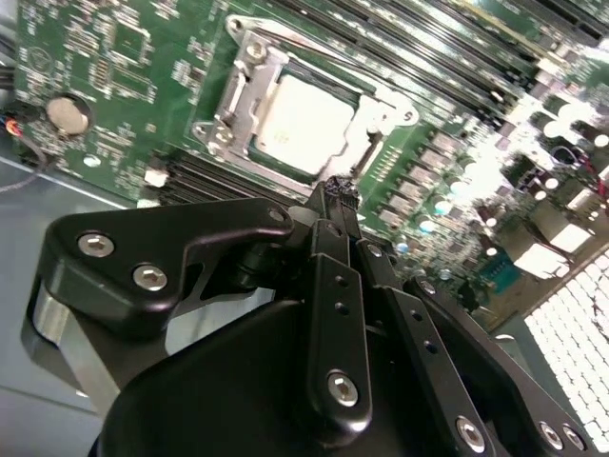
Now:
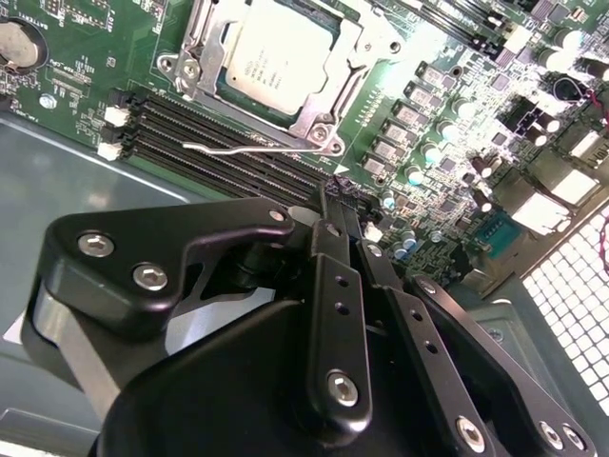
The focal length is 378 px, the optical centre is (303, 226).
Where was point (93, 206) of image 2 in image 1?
hidden
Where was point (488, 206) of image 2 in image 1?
[493, 250]
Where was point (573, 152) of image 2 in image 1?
[570, 206]
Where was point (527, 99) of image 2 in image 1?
[528, 158]
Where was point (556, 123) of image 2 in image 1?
[554, 181]
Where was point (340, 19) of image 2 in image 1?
[359, 94]
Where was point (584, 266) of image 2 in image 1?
[580, 310]
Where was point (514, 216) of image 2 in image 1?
[516, 262]
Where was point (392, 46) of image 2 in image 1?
[406, 115]
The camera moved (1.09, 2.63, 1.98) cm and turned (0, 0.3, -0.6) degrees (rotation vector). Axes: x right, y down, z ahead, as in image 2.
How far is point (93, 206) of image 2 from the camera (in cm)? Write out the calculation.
In image 1: hidden, so can't triangulate
Depth by eye ≈ 18.2 cm
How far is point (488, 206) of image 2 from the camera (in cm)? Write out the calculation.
In image 1: (493, 250)
Lens distortion: small
With the camera's turn undone = (493, 250) rotated by (0, -0.3, 0.6) degrees = (490, 252)
Parallax in y = 252 - 206 = 46 px
Pixels from centre = 252 - 226 = 26 px
Depth = (focal length × move down - pixels from centre × move ahead) / parallax = (378 × 2.63 - 26 × 1.98) / 46 = (994.14 - 51.48) / 46 = 942.66 / 46 = 20.5 cm
